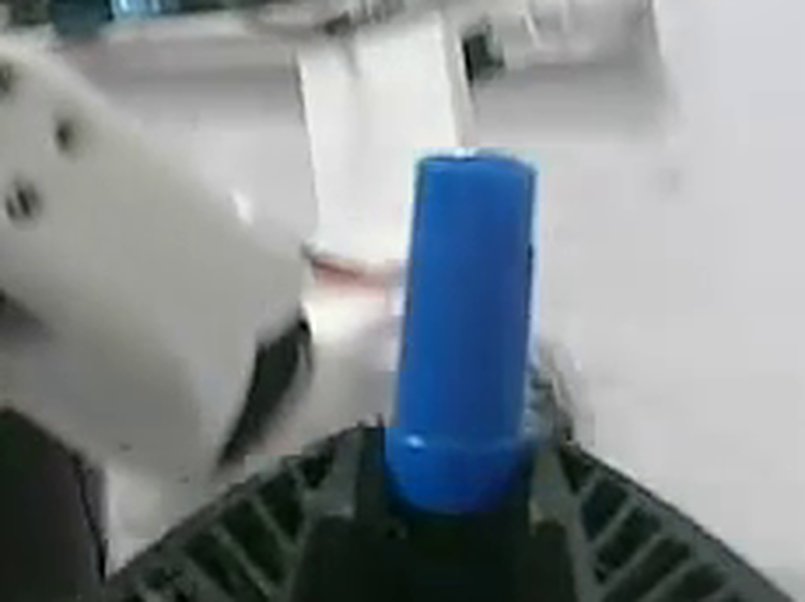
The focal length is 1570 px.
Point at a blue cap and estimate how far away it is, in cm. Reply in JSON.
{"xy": [460, 323], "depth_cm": 12.4}
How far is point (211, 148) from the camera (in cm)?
119.1
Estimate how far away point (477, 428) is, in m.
0.123
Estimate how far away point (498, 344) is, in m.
0.125
